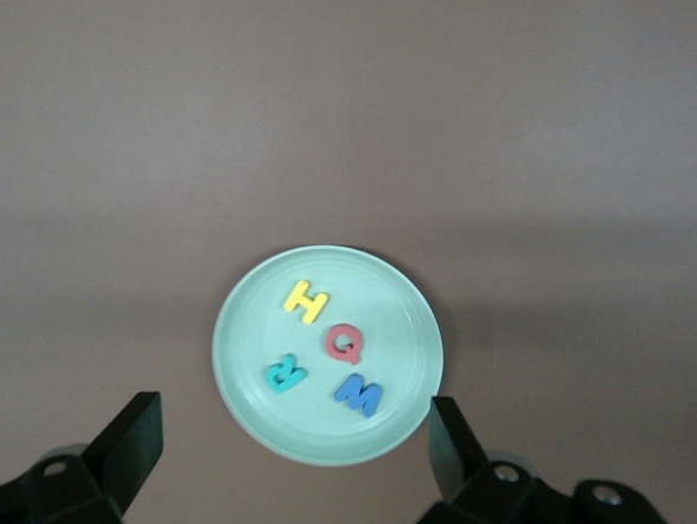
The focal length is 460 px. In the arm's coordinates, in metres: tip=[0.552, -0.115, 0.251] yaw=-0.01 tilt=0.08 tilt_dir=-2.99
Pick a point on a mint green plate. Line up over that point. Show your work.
Mint green plate: at (299, 423)
Going straight down, the gripper lands at: (336, 288)
Offset right in the picture ≈ -0.038 m
Offset up in the picture ≈ -0.128 m
Picture right, in the arm's axes = (cos(yaw), sin(yaw)) = (cos(-0.01), sin(-0.01)) = (1.000, -0.010)
Picture up, in the arm's axes = (-sin(yaw), cos(yaw)) = (0.010, 1.000)
Move = offset right × picture right + offset up × picture up = -0.038 × (1.000, -0.010) + (-0.128) × (0.010, 1.000) = (-0.039, -0.128) m
Goal = tip + move = (0.552, -0.115) + (-0.039, -0.128) = (0.513, -0.243) m
Length of the move = √((-0.039)² + (-0.128)²) = 0.134 m
Lined up before moving (within 0.02 m)? 0.134 ≥ 0.02, so no
